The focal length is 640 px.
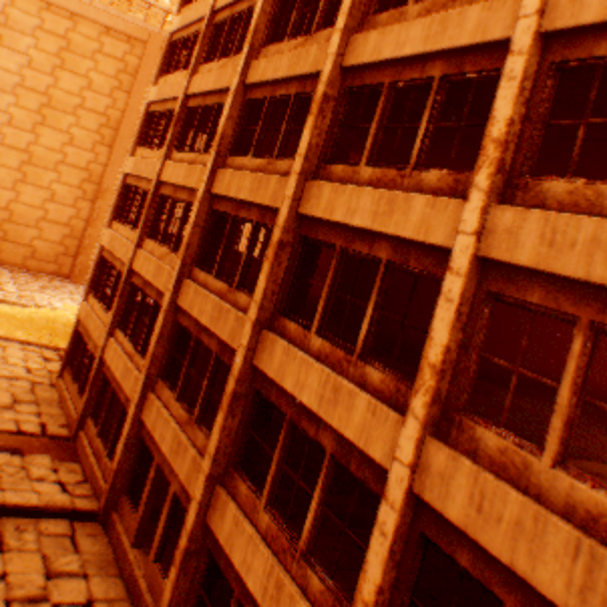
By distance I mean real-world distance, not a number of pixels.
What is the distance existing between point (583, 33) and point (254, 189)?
8.31 metres

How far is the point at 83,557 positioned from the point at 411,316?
11119mm

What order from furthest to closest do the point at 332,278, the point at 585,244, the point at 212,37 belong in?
1. the point at 212,37
2. the point at 332,278
3. the point at 585,244

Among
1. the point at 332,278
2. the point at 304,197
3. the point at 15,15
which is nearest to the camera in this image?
the point at 332,278

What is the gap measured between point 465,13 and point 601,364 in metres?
20.0

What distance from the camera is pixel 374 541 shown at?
8.79m

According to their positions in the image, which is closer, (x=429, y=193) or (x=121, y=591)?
(x=429, y=193)

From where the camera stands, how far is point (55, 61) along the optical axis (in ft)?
133

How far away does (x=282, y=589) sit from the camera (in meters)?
10.4

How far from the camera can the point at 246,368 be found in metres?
12.7

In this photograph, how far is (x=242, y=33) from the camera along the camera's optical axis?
17911 millimetres

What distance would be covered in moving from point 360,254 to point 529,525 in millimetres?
4934

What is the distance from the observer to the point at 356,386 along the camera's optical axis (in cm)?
999

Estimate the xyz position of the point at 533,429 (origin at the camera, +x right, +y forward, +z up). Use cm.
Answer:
(388, 1145, -199)

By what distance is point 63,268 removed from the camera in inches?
1746

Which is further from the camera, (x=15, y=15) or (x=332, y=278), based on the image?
(x=15, y=15)

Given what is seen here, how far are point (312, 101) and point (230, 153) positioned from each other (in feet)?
15.1

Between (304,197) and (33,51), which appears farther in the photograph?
(33,51)

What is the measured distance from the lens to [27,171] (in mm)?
41635

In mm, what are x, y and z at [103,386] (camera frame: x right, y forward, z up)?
(-6498, 21678, -2488)

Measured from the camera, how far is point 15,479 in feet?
58.5

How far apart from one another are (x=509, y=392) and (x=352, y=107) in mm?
7013

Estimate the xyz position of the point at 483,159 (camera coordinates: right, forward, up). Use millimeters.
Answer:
(2361, 8246, 1927)
